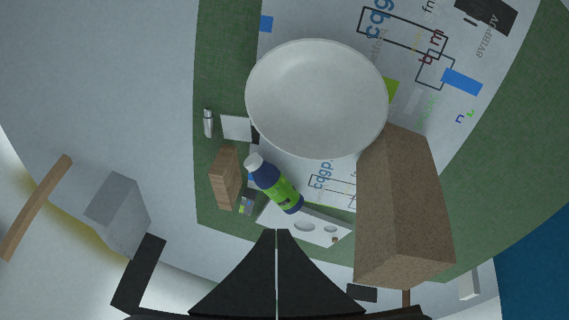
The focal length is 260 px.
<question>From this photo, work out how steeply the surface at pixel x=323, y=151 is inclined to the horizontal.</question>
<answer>Approx. 49°.</answer>
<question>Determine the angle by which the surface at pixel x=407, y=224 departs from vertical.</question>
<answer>Approx. 0°.</answer>
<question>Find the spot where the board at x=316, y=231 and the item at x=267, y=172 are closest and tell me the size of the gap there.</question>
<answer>Approx. 0.8 centimetres.</answer>
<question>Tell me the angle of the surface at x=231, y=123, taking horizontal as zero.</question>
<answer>Approx. 0°.</answer>
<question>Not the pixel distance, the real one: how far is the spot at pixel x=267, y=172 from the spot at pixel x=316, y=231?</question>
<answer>Approx. 21.3 centimetres.</answer>
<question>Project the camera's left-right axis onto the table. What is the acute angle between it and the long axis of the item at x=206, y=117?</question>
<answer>Approx. 82°.</answer>
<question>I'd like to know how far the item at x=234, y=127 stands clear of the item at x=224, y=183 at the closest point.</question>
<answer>Approx. 1.4 centimetres.</answer>
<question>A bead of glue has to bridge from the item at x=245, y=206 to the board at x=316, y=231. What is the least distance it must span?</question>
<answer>Approx. 1.8 centimetres.</answer>
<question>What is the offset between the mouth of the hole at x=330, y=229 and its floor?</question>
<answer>Approx. 0.6 centimetres.</answer>
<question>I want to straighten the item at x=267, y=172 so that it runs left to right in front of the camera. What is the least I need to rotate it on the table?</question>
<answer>Approx. 55°.</answer>
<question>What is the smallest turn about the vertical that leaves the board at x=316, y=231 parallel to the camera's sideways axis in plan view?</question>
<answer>Approx. 22°.</answer>
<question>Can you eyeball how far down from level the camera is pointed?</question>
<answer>Approx. 44°.</answer>
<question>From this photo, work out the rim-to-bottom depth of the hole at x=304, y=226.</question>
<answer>Approx. 0.7 centimetres.</answer>
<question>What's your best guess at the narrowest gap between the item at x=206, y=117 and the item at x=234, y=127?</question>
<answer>Approx. 1.0 centimetres.</answer>
